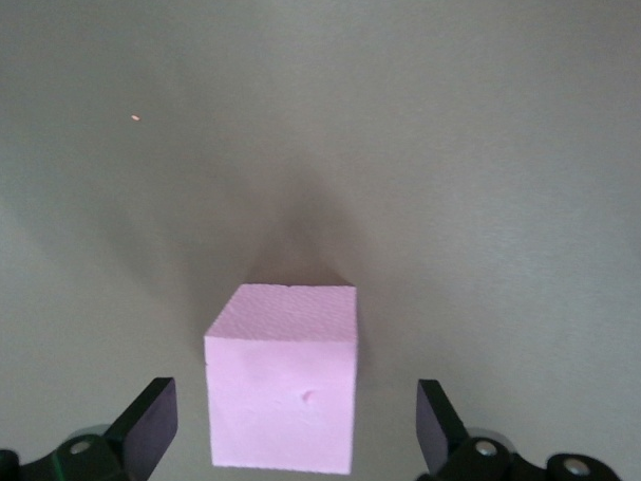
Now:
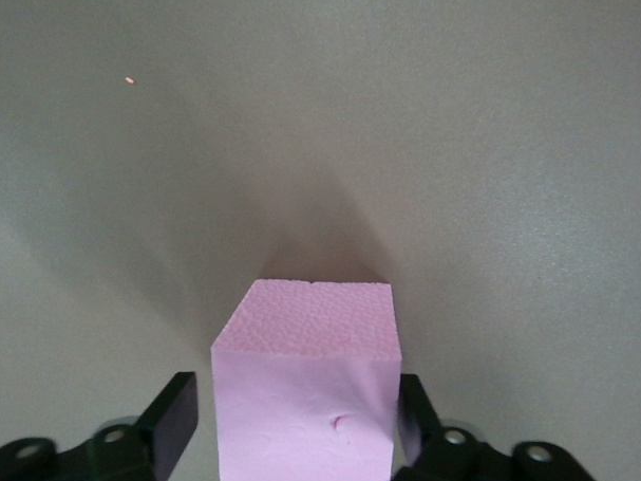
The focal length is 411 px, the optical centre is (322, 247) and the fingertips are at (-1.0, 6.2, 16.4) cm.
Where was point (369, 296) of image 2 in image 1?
[336, 296]
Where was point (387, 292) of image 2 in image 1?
[351, 293]
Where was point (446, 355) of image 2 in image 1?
[404, 347]
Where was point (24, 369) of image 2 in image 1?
[26, 360]
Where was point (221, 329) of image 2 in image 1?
[212, 322]
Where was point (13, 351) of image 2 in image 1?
[16, 343]
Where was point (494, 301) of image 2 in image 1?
[450, 300]
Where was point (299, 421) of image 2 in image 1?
[276, 396]
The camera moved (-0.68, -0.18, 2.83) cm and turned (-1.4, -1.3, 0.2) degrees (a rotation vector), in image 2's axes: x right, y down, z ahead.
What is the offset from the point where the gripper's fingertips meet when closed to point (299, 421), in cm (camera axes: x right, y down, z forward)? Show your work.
Match in image 1: (276, 396)
Lens distortion: small
Corrected for the turn = (276, 396) rotated by (1.4, 1.3, -0.2) degrees = (286, 385)
Parallax in y = 385 - 421 = -36 px
Pixels from centre = 385 - 247 = 138 px
Depth = (focal length × move down - pixels from centre × move ahead) / parallax = (411 × (-0.18) - 138 × 2.83) / (-36) = (-73.98 - 390.54) / (-36) = -464.52 / (-36) = 12.9 cm
Right of the camera = (x - centre x) × depth / focal length = (299 - 322) × 12.9 / 411 = -0.7 cm
Down from the camera = (y - centre y) × depth / focal length = (421 - 247) × 12.9 / 411 = 5.5 cm
Offset = (right, down, depth) - fingertips = (-0.7, 5.5, 12.9) - (-1.0, 6.2, 16.4) = (0.3, -0.7, -3.5) cm
Between the fingers? maybe
